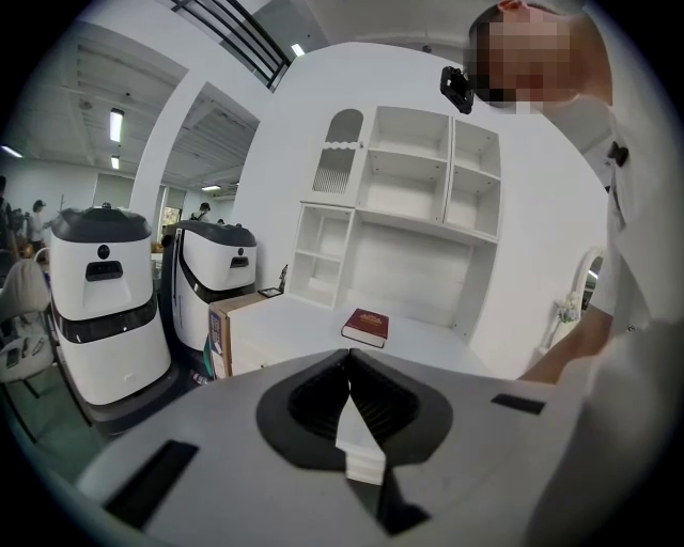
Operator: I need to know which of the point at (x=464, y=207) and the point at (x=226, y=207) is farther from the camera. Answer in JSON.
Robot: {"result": "point at (x=226, y=207)"}
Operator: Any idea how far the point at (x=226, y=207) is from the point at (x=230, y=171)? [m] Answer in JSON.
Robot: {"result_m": 2.144}
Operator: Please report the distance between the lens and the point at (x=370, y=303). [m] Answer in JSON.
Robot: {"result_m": 1.009}
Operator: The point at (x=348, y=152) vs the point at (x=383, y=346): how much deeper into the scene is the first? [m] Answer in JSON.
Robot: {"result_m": 0.158}
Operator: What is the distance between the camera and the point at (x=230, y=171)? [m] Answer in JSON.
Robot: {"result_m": 3.123}
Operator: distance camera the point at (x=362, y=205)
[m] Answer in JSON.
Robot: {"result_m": 0.840}
